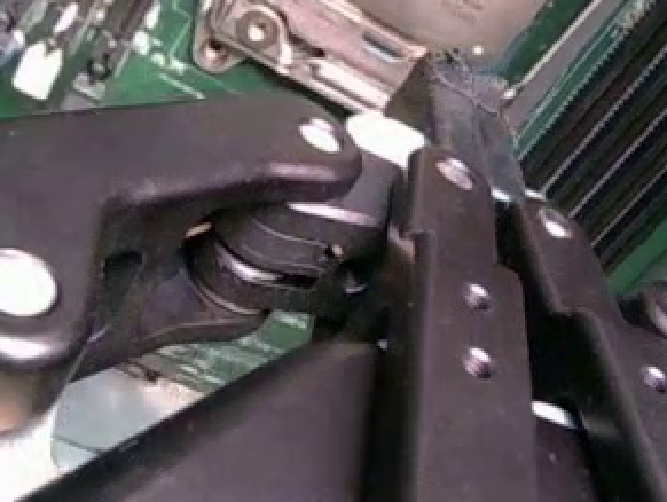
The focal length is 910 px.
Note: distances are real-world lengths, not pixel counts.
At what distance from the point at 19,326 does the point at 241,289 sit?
0.144 feet

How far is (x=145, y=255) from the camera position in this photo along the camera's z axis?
9.8 centimetres

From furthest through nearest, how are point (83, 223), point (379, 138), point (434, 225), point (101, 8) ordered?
point (101, 8)
point (379, 138)
point (434, 225)
point (83, 223)

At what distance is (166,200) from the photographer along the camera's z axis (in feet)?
0.302

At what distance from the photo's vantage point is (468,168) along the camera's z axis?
0.123 meters

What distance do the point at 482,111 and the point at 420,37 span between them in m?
0.041

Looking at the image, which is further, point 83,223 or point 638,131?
point 638,131

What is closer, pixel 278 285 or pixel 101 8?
pixel 278 285

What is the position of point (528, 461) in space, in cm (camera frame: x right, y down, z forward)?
(1.6, 1.7, 7.5)

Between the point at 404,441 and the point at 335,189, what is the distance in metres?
0.044

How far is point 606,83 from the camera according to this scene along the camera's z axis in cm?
19.1

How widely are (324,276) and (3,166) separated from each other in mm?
44

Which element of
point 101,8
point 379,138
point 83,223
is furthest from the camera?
point 101,8

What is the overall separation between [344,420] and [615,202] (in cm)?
14.7

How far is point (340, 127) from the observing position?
0.382 ft

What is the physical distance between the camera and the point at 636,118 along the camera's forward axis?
0.195 meters

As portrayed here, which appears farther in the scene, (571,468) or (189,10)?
(189,10)

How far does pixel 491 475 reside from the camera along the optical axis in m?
0.072

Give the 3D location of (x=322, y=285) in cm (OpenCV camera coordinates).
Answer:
(-0.1, 0.4, 11.4)

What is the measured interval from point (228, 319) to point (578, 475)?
4.5 cm

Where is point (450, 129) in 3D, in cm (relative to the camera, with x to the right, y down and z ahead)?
(1.8, -1.9, 13.6)

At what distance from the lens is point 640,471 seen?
0.082m

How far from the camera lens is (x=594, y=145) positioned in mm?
200
